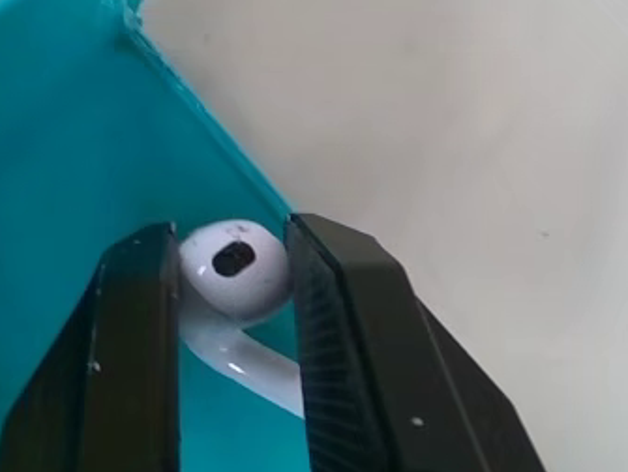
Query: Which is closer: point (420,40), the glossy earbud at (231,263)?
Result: glossy earbud at (231,263)
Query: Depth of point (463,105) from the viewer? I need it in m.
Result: 0.143
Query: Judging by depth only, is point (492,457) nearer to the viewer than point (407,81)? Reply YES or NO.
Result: YES
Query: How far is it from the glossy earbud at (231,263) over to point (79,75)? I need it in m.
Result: 0.038
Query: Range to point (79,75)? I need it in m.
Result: 0.107
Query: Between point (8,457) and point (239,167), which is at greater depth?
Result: point (239,167)
